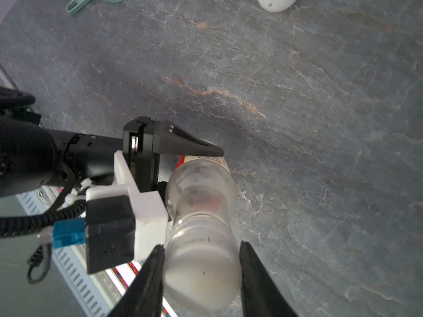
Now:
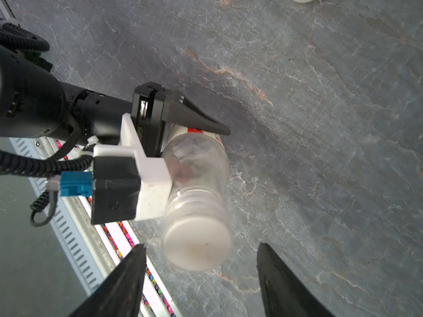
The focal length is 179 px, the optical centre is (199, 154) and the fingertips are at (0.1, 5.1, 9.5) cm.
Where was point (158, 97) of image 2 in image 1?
[147, 131]
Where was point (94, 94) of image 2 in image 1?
[86, 137]
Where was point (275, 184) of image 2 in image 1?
[282, 198]
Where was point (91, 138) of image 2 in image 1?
[84, 181]
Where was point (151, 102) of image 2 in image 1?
[141, 136]
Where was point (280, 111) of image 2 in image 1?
[275, 122]
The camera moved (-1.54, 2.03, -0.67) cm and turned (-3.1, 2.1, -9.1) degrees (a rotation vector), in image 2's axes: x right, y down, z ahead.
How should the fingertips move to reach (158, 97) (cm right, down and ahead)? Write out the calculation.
Same point in image 1: (147, 131)
Lens distortion: small, but non-square pixels can throw off triangulation
Estimated depth ≈ 15.6 cm
Right of the camera ≈ -3.5 cm
Down from the camera ≈ -4.6 cm
Offset = (right, down, depth) - fingertips = (-3.5, -4.6, 15.6) - (0.1, 5.1, 9.5) = (-3.6, -9.7, 6.1) cm
Would the fingertips close on that exact spot? no
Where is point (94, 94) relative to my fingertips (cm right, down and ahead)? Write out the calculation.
Same point in image 1: (86, 137)
Lens distortion: small, but non-square pixels can throw off triangulation
Estimated depth ≈ 18.1 cm
Right of the camera ≈ -10.6 cm
Down from the camera ≈ -5.6 cm
Offset = (right, down, depth) - fingertips = (-10.6, -5.6, 18.1) - (0.1, 5.1, 9.5) = (-10.7, -10.7, 8.6) cm
Would the fingertips close on that exact spot? no
